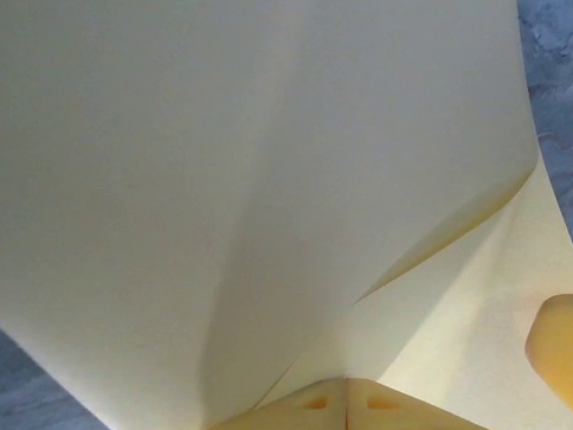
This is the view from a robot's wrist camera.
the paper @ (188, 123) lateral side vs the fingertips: left
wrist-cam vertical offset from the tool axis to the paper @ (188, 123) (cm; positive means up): +5.8
